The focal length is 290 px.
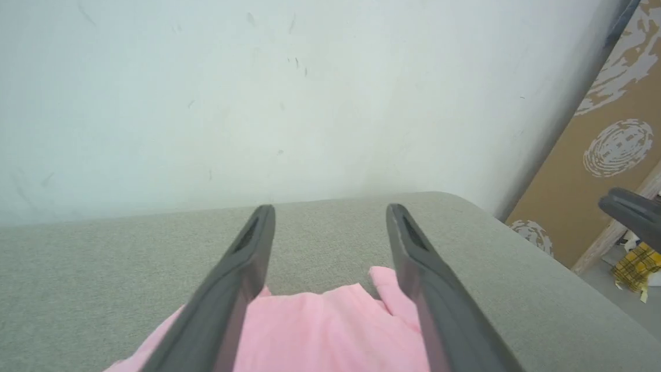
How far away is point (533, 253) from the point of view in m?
0.494

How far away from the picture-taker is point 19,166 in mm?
402

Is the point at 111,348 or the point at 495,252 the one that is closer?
the point at 111,348

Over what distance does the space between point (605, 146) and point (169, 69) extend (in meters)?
1.028

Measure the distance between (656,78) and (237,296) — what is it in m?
0.993

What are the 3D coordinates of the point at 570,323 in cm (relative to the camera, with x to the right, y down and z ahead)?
(30.6, 17.7, 35.3)

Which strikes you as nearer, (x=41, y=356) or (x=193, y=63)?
(x=41, y=356)

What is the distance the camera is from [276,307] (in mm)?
263

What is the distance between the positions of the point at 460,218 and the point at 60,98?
658 mm

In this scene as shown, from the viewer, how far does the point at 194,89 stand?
440mm

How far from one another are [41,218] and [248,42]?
42.5 centimetres

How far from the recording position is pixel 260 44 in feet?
1.442

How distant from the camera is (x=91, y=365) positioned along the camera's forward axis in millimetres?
210

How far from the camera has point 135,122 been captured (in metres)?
0.432

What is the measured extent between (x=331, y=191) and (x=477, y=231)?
1.024 ft

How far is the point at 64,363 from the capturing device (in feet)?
0.682

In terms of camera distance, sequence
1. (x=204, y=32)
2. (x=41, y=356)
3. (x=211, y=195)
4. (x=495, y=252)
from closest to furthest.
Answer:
(x=41, y=356) → (x=204, y=32) → (x=495, y=252) → (x=211, y=195)

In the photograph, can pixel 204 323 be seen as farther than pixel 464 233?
No

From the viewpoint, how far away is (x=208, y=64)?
0.427 metres

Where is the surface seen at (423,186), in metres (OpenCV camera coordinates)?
(0.256, 0.002, 0.791)

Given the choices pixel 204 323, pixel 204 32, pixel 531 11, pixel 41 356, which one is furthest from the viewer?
pixel 531 11

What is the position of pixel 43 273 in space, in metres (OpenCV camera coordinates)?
(-0.271, 0.083, 0.273)

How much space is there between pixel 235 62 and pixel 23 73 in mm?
261
